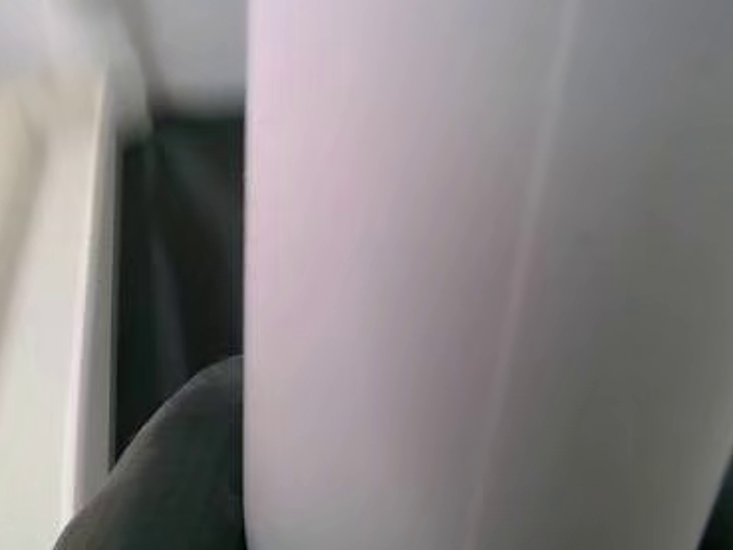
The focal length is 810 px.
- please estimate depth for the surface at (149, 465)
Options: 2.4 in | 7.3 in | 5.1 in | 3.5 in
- 2.4 in
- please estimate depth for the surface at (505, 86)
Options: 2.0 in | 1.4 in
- 2.0 in
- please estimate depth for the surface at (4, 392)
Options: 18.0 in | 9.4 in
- 9.4 in
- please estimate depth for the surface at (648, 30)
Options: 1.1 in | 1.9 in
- 1.9 in
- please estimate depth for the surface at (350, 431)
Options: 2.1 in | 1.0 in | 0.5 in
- 2.1 in
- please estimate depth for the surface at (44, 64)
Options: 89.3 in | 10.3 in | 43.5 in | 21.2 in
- 21.2 in
